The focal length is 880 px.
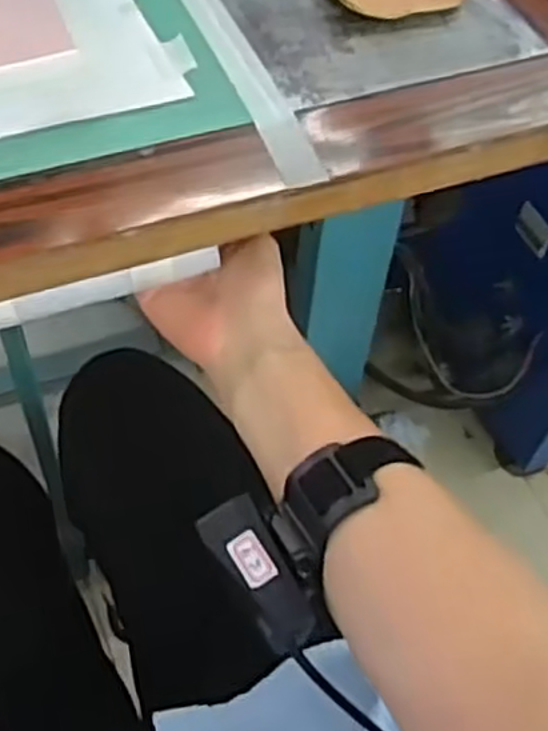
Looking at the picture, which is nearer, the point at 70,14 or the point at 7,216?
the point at 7,216

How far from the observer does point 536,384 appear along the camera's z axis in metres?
1.12

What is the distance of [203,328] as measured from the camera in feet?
1.60

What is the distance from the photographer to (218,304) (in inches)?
19.18

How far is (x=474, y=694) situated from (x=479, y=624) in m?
0.03

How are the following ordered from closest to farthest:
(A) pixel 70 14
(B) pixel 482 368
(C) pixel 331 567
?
(C) pixel 331 567
(A) pixel 70 14
(B) pixel 482 368

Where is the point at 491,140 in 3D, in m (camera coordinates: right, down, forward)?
(0.121, -0.127, 0.495)

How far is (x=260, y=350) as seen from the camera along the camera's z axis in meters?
0.48

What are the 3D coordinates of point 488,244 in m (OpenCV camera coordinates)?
(0.258, -0.148, 1.074)

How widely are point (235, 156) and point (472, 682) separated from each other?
274mm

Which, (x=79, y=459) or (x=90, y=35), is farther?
(x=79, y=459)

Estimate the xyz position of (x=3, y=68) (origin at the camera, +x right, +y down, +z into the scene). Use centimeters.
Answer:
(-15.6, -17.1, 48.7)

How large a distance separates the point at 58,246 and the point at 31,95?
0.11m

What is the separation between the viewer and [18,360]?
0.79m

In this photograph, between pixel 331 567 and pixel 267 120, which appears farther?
pixel 267 120

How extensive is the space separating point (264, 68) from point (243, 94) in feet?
0.09

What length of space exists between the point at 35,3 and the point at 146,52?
0.08 meters

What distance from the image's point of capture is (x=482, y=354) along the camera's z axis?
43.99 inches

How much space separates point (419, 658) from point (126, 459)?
29.2cm

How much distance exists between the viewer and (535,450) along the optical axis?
1.17 metres

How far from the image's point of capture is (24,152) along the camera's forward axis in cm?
45.0

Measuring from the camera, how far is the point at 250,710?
0.50 metres

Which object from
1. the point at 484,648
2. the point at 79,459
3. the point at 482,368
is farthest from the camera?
the point at 482,368
